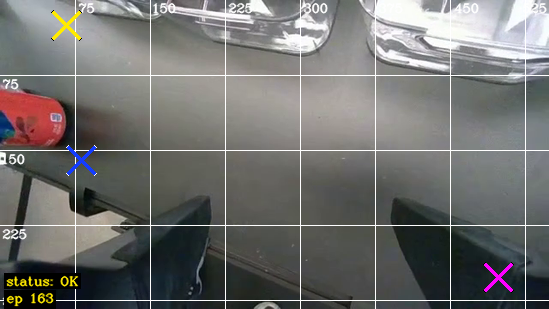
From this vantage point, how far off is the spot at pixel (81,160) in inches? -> About 14.5 inches.
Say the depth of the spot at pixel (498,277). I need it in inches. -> Maybe 2.4 inches.
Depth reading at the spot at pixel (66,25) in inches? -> 14.5 inches from the camera.
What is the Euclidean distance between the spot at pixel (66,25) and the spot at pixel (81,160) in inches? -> My estimate is 7.2 inches.
